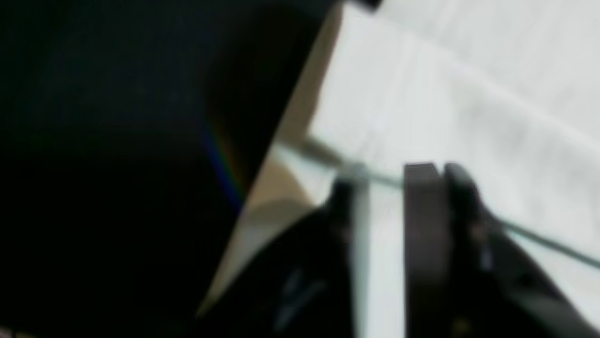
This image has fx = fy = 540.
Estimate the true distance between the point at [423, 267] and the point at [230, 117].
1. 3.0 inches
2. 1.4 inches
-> 1
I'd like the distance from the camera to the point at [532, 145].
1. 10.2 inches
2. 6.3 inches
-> 2
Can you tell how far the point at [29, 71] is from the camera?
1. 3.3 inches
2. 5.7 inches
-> 2
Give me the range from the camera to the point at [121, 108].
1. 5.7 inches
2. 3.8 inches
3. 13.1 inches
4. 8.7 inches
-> 1
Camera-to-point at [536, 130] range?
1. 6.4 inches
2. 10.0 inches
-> 1
